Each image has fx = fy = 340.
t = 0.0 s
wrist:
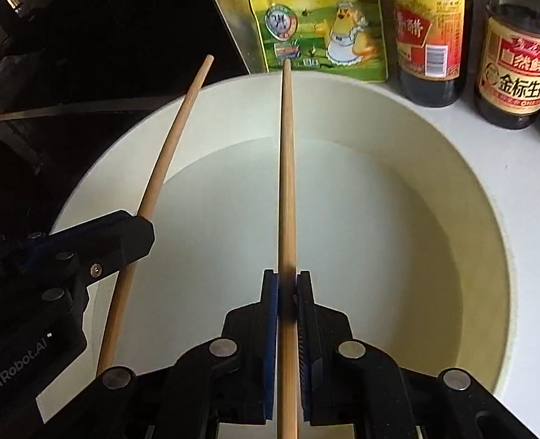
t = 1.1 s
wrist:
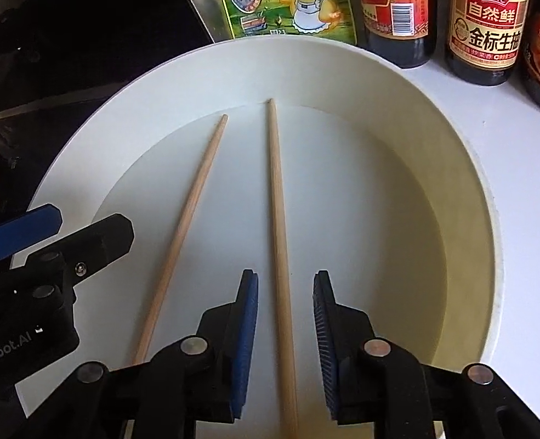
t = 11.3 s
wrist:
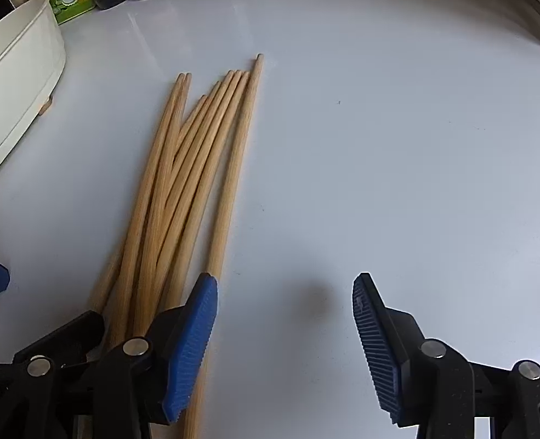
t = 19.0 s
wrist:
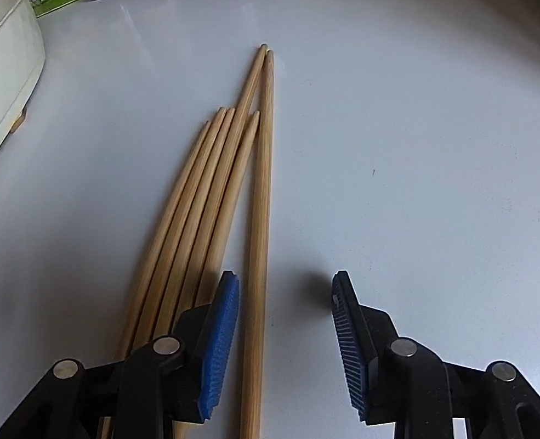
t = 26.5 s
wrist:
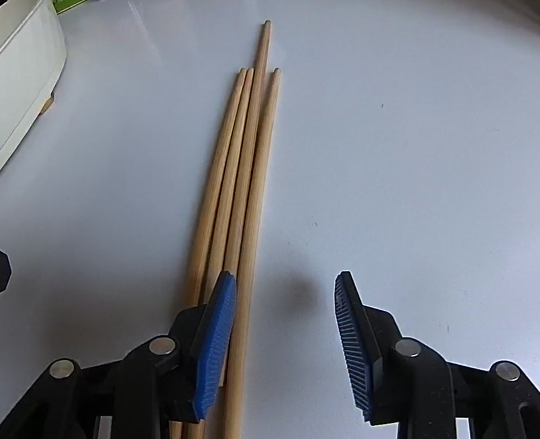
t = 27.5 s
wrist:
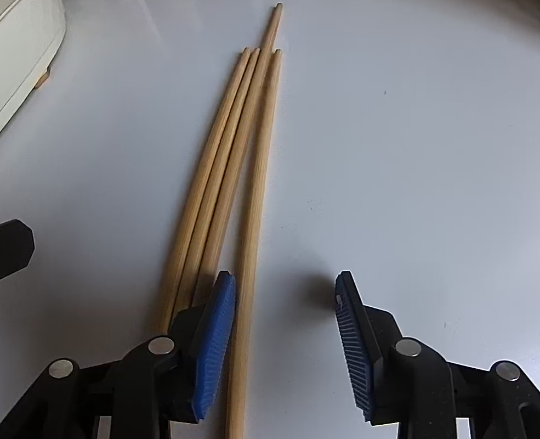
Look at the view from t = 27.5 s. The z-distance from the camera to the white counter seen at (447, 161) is 6 inches.
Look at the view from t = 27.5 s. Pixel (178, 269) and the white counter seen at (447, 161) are 5 inches apart.
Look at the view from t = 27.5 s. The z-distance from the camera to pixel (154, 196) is 6 inches.
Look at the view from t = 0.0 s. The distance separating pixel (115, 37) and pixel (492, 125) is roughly 15 inches.
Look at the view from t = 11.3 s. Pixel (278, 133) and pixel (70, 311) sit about 6 inches from each other.
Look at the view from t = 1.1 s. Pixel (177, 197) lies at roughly 9 inches from the camera.
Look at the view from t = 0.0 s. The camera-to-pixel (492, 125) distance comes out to 9 inches.
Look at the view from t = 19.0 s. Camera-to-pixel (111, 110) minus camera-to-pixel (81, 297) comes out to 2 inches.
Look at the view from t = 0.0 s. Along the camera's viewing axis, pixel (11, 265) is 4 inches out.
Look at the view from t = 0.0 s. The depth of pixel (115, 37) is 12 inches.
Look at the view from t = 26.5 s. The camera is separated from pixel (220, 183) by 7 inches.
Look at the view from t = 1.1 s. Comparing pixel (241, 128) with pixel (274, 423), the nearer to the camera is pixel (274, 423).
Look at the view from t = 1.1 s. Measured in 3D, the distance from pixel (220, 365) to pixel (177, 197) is 7 inches.
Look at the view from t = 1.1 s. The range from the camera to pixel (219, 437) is 6 inches.
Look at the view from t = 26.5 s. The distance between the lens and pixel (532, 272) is 5 inches.
